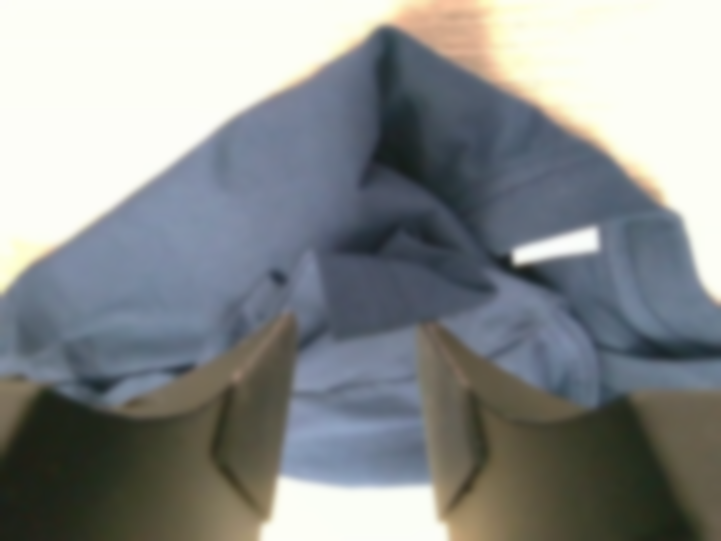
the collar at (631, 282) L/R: right
